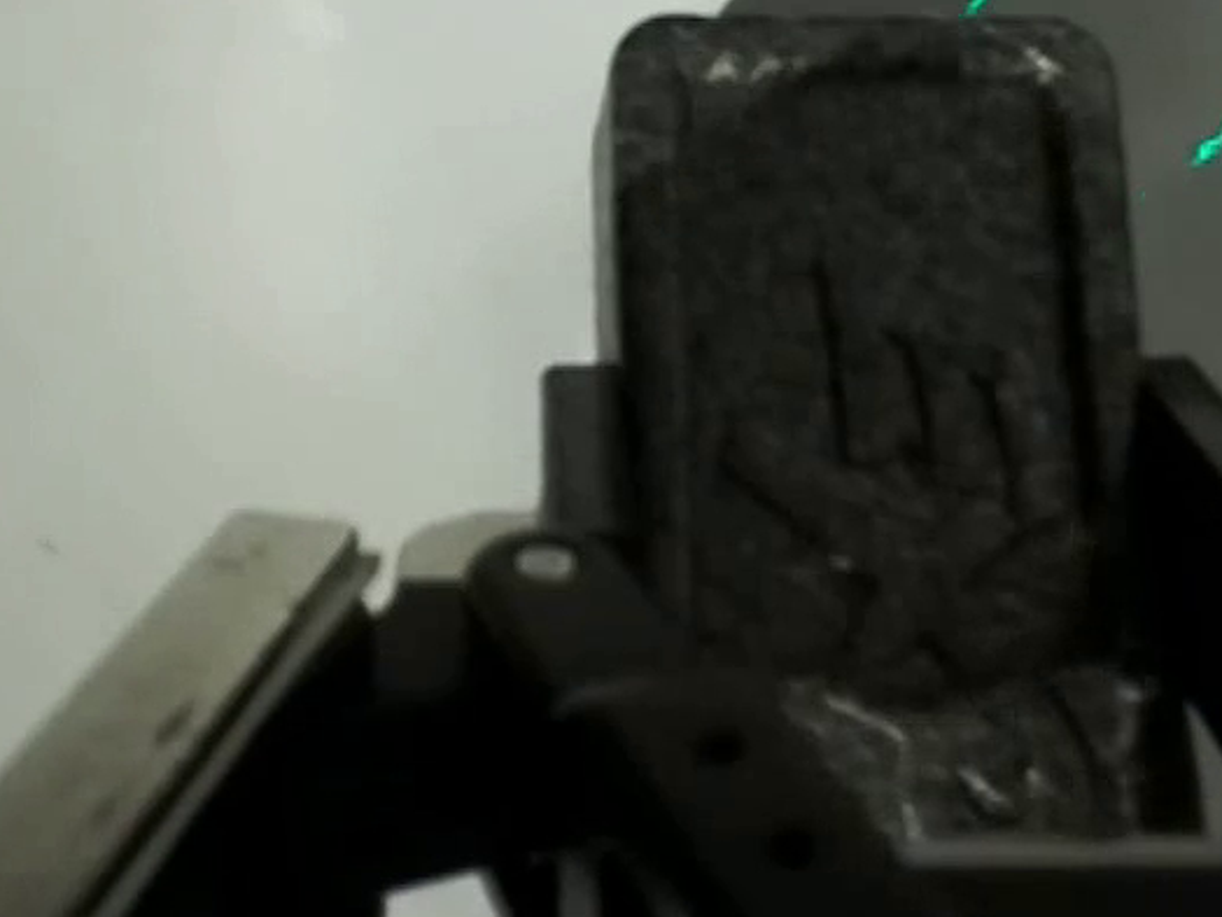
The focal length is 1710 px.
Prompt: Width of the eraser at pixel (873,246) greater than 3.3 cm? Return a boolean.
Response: true

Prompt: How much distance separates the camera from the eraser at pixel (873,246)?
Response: 15.9 cm

